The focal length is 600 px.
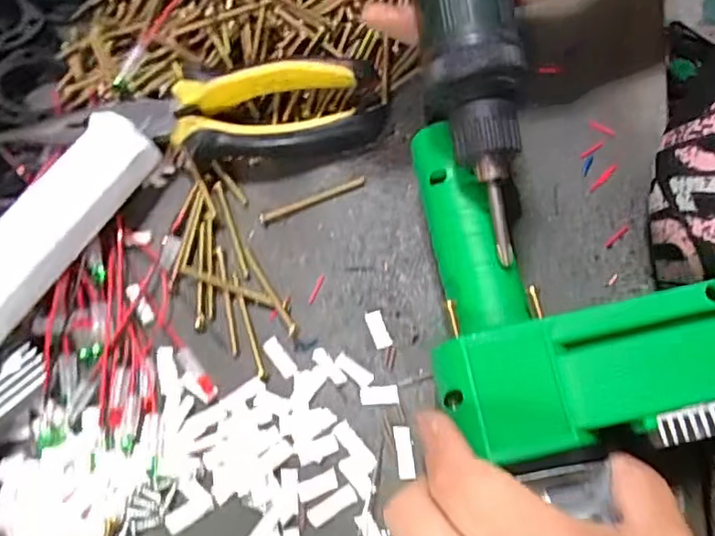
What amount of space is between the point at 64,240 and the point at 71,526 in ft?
0.419

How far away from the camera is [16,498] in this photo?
0.272m

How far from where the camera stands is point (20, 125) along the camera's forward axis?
0.343 meters

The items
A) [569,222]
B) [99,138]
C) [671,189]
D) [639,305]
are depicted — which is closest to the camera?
[639,305]

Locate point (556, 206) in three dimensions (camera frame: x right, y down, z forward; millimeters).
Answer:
(100, -30, 291)

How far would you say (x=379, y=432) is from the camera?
10.30 inches

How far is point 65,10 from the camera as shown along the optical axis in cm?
40.2

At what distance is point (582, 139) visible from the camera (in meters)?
0.306

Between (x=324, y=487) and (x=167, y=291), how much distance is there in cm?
12.4

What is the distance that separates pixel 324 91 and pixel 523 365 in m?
0.193

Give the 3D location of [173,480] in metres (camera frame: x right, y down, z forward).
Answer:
(-0.080, 0.095, 0.267)

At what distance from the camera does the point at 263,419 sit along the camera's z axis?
0.271 meters

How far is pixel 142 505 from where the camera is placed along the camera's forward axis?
265 mm

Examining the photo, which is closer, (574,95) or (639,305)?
(639,305)

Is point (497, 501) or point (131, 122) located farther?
point (131, 122)

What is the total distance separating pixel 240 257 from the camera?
0.308 metres

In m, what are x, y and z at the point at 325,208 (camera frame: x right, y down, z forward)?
(-0.015, -0.030, 0.312)

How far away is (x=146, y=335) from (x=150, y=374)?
20 mm

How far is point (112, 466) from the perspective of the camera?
0.893 feet

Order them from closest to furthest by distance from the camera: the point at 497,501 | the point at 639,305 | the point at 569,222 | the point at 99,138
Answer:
1. the point at 497,501
2. the point at 639,305
3. the point at 569,222
4. the point at 99,138

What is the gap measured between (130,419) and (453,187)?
17.9 cm

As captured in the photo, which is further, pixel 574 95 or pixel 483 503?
pixel 574 95

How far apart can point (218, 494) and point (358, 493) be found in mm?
62
